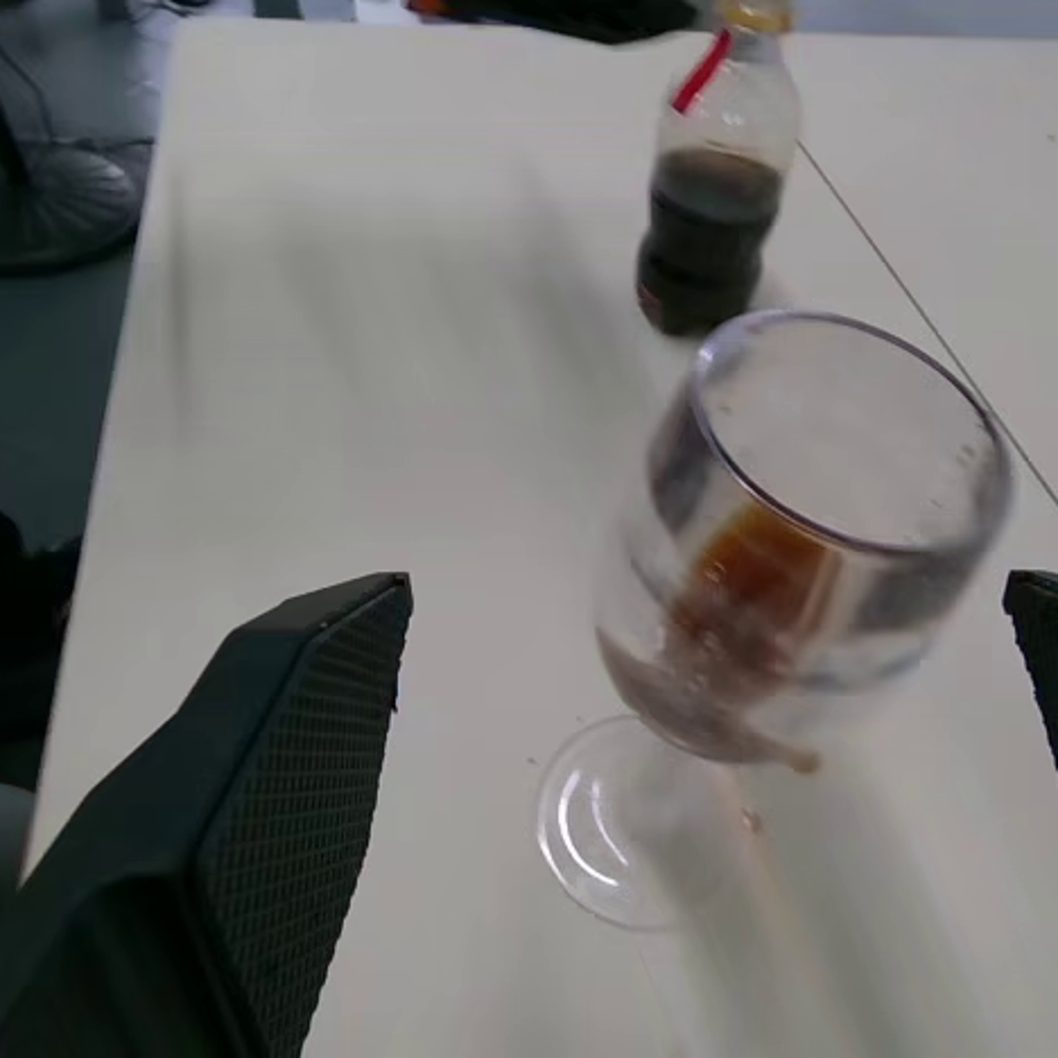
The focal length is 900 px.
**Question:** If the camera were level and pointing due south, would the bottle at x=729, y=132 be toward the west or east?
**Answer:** West.

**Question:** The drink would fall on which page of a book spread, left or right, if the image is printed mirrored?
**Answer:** Left.

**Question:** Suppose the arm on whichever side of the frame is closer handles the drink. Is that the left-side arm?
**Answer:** No.

